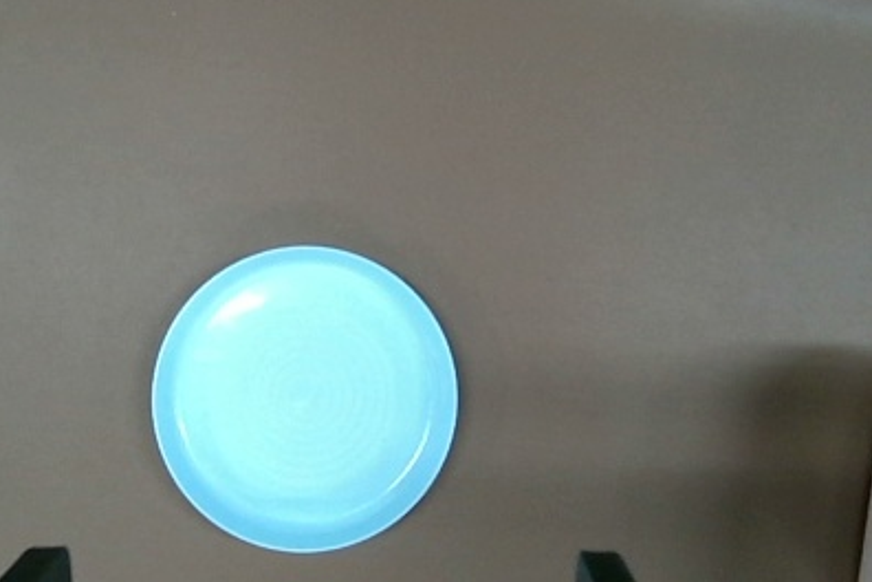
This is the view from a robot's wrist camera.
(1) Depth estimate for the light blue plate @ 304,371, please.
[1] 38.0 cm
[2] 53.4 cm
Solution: [2]
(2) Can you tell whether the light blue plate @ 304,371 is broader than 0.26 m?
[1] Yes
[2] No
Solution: [2]
